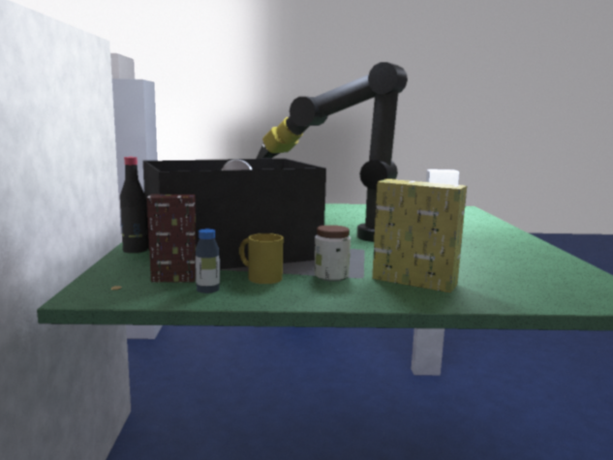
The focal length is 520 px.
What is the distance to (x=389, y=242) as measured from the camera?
3.566 feet

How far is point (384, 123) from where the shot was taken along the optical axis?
1.389 meters

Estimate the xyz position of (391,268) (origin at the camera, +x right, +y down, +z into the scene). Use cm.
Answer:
(17.8, 8.1, 109.6)

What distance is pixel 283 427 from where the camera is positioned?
2133 mm

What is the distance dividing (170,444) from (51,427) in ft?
2.126

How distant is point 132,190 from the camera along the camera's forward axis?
1240 millimetres

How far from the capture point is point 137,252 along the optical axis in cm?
127.1

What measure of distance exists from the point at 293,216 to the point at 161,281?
333 mm

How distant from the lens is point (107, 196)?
6.167 ft

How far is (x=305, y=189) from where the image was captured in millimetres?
1200

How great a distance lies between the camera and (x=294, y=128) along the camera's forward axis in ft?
4.833

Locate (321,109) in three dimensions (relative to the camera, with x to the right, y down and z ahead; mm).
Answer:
(42, -327, 1424)

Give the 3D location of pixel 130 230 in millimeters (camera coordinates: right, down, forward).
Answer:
(-426, 0, 1254)

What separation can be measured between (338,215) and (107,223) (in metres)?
0.839

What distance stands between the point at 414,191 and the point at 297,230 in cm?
30.2

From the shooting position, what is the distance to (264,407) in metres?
2.276

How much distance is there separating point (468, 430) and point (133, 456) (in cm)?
133.2

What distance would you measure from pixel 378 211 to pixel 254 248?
0.267 m
